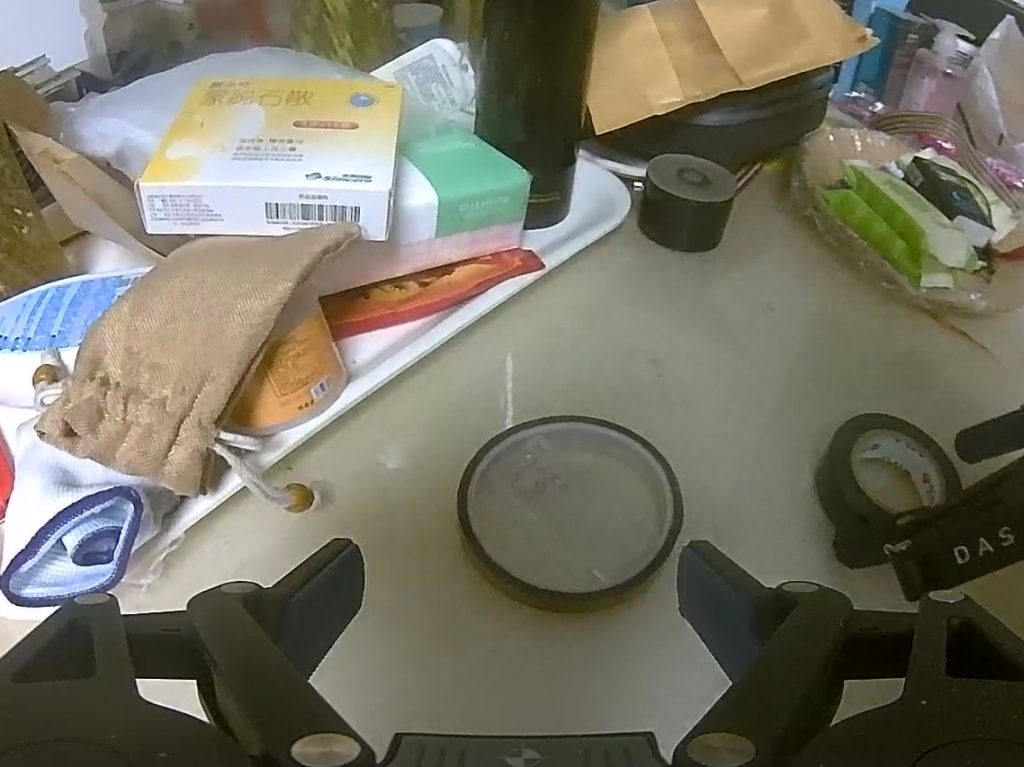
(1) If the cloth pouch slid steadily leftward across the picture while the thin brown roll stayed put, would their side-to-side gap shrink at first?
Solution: no
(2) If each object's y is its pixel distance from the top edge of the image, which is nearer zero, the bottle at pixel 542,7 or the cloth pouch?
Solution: the bottle
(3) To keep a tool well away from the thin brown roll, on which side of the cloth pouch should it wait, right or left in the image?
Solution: left
